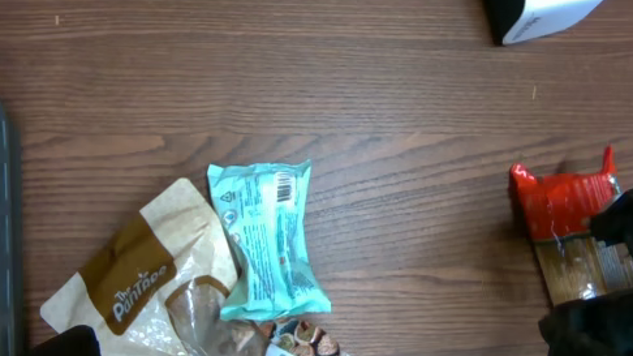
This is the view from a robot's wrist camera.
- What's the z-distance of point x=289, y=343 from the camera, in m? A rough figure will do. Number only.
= 0.31
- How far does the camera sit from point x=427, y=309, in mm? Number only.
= 370
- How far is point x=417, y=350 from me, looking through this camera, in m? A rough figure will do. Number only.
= 0.36
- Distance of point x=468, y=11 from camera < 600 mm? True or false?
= true
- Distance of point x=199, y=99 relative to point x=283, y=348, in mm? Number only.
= 214
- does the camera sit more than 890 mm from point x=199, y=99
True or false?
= false
